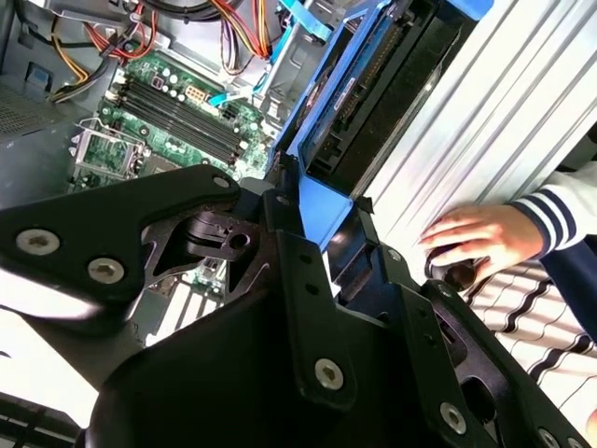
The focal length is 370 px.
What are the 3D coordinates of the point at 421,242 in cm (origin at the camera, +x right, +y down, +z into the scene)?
(16.7, 2.7, 49.4)

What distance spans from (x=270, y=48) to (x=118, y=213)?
0.34 metres

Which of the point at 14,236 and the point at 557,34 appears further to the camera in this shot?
the point at 557,34

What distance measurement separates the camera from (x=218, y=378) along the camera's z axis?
6.2 cm

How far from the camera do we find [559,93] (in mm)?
423

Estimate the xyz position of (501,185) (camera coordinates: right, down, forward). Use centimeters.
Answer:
(26.1, -4.7, 46.9)

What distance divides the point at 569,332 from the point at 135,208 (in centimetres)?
63.4

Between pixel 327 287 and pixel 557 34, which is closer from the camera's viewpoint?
pixel 327 287

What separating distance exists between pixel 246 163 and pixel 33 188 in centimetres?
21.7

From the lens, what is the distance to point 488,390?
0.311 feet

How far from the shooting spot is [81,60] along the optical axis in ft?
1.29

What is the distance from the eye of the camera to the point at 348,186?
13.8cm

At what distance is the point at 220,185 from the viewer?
108 millimetres

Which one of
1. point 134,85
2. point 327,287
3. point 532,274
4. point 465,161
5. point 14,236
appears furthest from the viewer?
point 532,274

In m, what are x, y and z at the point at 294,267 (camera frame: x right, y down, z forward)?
(-0.001, 0.010, 0.085)

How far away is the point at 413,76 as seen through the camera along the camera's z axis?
5.00 inches

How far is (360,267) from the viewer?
0.410ft

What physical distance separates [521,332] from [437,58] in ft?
1.96

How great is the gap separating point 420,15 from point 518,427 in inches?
4.80

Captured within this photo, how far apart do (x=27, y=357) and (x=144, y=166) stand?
0.40m

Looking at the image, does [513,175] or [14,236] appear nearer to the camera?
[14,236]

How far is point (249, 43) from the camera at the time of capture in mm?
334

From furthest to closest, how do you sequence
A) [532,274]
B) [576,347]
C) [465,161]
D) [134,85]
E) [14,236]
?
1. [532,274]
2. [576,347]
3. [465,161]
4. [134,85]
5. [14,236]
